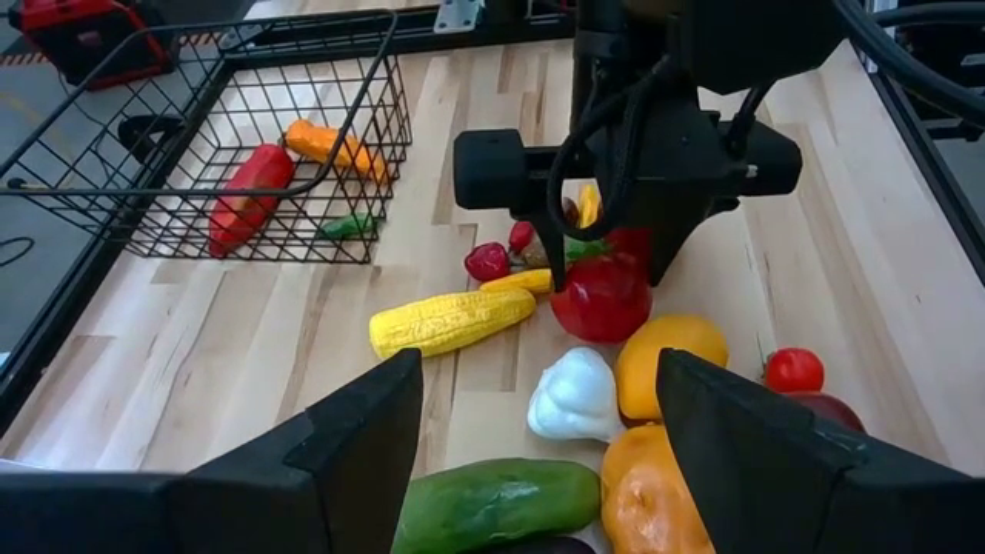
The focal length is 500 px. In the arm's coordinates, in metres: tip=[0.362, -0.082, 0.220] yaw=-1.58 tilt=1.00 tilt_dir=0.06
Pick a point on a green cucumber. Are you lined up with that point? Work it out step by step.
Green cucumber: pixel (490, 502)
Going straight down, the gripper lands at: (561, 537)
Gap right in the image ≈ -0.038 m
Gap up in the image ≈ 0.017 m
Image right, in the arm's axes = (cos(yaw), sin(yaw)) = (cos(-1.58), sin(-1.58)) = (-0.009, -1.000)
Image up, in the arm's axes = (-sin(yaw), cos(yaw)) = (1.000, -0.009)
Move = gap right * image right + gap up * image up = -0.038 * (-0.009, -1.000) + 0.017 * (1.000, -0.009) = (0.017, 0.038) m
Goal = tip + move = (0.362, -0.082) + (0.017, 0.038) = (0.379, -0.044) m
Distance to move = sqrt(0.017^2 + 0.038^2) = 0.042 m
Lined up (within 0.02 m)? 0.042 >= 0.02, so no
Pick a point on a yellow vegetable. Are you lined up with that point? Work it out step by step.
Yellow vegetable: pixel (447, 322)
Going straight down, the gripper lands at: (561, 537)
Gap right in the image ≈ -0.069 m
Gap up in the image ≈ 0.136 m
Image right, in the arm's axes = (cos(yaw), sin(yaw)) = (cos(-1.58), sin(-1.58)) = (-0.009, -1.000)
Image up, in the arm's axes = (-sin(yaw), cos(yaw)) = (1.000, -0.009)
Move = gap right * image right + gap up * image up = -0.069 * (-0.009, -1.000) + 0.136 * (1.000, -0.009) = (0.137, 0.068) m
Goal = tip + move = (0.362, -0.082) + (0.137, 0.068) = (0.499, -0.014) m
Distance to move = sqrt(0.137^2 + 0.068^2) = 0.153 m
Lined up (within 0.02 m)? 0.153 >= 0.02, so no
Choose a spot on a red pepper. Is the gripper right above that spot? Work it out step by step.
Red pepper: pixel (487, 260)
Going straight down, the gripper lands at: (561, 537)
Gap right in the image ≈ -0.042 m
Gap up in the image ≈ 0.195 m
Image right, in the arm's axes = (cos(yaw), sin(yaw)) = (cos(-1.58), sin(-1.58)) = (-0.009, -1.000)
Image up, in the arm's axes = (-sin(yaw), cos(yaw)) = (1.000, -0.009)
Move = gap right * image right + gap up * image up = -0.042 * (-0.009, -1.000) + 0.195 * (1.000, -0.009) = (0.195, 0.040) m
Goal = tip + move = (0.362, -0.082) + (0.195, 0.040) = (0.557, -0.042) m
Distance to move = sqrt(0.195^2 + 0.040^2) = 0.199 m
Lined up (within 0.02 m)? 0.199 >= 0.02, so no
